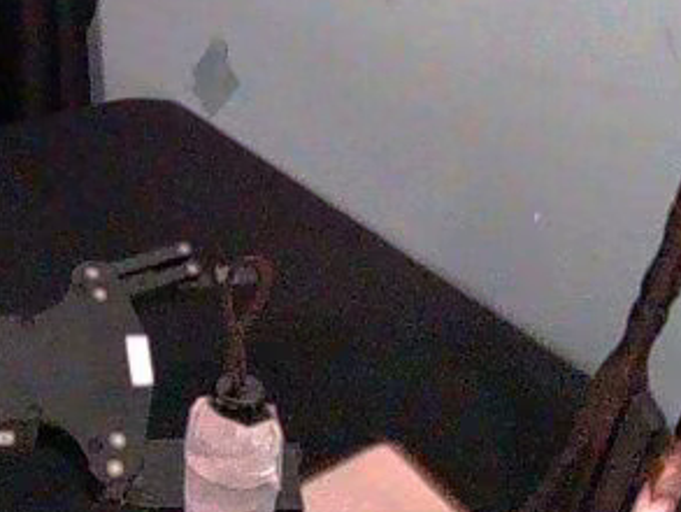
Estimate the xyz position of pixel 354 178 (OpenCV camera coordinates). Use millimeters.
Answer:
(9, -58, 691)

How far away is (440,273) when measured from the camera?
65.4 cm

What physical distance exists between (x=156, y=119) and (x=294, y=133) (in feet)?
0.49

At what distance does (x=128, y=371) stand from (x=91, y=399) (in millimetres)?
17

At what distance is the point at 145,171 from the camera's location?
726mm

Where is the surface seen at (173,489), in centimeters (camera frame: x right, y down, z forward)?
(-2.6, 3.7, 14.5)

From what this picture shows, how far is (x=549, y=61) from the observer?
53.8 cm

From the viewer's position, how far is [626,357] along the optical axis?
35.7 centimetres

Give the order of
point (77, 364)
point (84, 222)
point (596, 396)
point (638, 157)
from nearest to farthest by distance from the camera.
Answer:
point (77, 364)
point (596, 396)
point (638, 157)
point (84, 222)

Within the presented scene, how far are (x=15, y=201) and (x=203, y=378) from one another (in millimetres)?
246

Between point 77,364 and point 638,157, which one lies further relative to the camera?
point 638,157

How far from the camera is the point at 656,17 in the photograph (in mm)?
485

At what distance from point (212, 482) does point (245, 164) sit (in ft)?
2.09

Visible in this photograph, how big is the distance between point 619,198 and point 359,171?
0.21m

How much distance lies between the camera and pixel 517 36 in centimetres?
54.9

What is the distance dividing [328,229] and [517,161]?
159 millimetres

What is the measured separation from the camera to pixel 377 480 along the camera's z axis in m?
0.48

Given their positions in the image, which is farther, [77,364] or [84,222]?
[84,222]

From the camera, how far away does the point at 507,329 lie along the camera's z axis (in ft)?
2.00

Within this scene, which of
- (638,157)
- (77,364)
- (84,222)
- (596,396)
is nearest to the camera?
(77,364)

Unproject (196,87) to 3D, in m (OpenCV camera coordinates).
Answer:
(-0.130, -0.152, 0.812)

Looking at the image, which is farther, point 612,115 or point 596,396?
point 612,115

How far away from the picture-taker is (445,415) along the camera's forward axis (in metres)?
0.53
